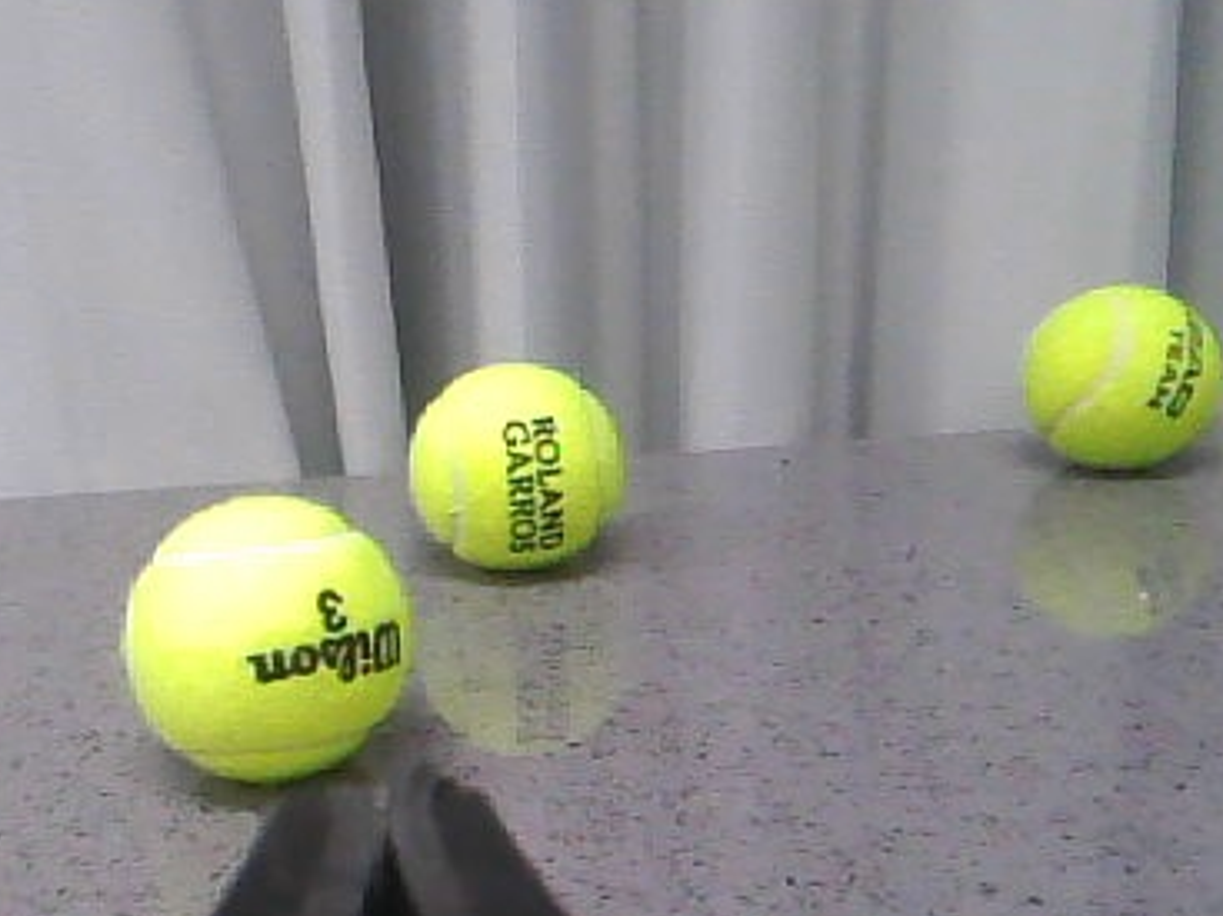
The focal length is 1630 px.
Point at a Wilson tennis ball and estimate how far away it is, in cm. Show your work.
Position in the image: (264, 624)
Edges: (124, 639), (408, 639)
Size in pixels = 408 - 124 = 284 px
Real size ≈ 6.5 cm
Distance = focal length · real size / size in pixels = 1630 · 6.5 / 284 = 37.3 cm
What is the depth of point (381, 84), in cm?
64.3
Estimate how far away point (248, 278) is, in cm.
65.5
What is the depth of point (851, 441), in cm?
66.0
